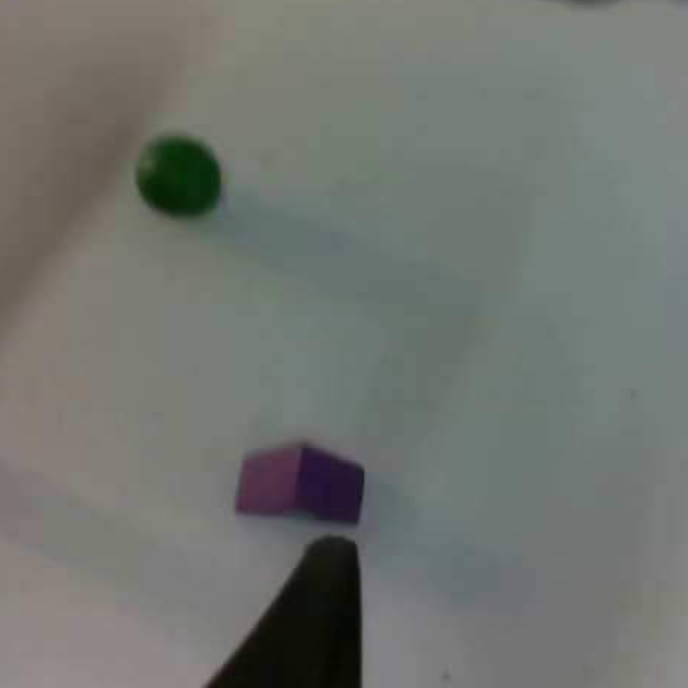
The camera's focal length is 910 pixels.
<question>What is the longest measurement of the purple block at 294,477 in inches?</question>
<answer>2.3</answer>
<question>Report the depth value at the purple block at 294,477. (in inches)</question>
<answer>16.1</answer>
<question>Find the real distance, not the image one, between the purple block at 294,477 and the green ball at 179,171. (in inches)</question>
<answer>6.8</answer>
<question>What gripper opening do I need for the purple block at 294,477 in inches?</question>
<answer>1.2</answer>
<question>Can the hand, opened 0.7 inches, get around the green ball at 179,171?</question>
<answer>no</answer>
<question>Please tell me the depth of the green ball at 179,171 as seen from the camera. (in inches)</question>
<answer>18.4</answer>
